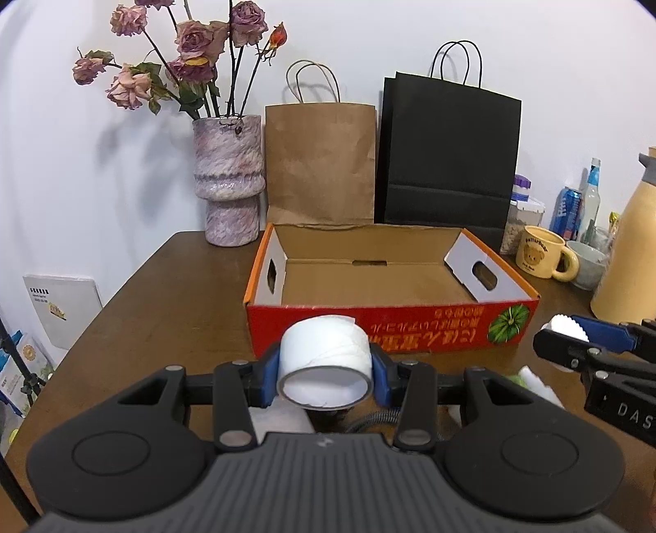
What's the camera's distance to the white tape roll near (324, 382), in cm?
13.1 centimetres
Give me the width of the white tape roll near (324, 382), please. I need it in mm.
38 millimetres
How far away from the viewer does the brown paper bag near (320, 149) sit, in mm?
525 millimetres
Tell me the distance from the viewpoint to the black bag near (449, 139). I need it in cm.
46.7 centimetres
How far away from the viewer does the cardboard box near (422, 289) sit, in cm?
44.7 centimetres
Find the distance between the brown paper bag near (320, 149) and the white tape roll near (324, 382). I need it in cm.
48.0 centimetres
